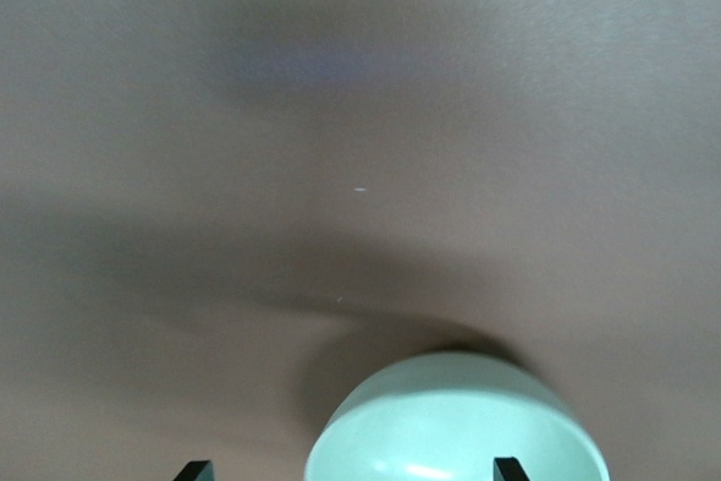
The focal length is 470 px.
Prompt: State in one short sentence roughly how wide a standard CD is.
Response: A standard CD is about 12 centimetres across.

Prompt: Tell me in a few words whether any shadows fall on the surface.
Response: Yes, they do.

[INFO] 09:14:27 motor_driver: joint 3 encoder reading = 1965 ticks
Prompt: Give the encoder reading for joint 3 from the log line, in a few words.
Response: 1965 ticks

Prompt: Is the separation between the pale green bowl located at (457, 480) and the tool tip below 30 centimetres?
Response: Yes.

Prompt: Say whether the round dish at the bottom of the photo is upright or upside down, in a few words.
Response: upright

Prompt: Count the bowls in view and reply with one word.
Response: One

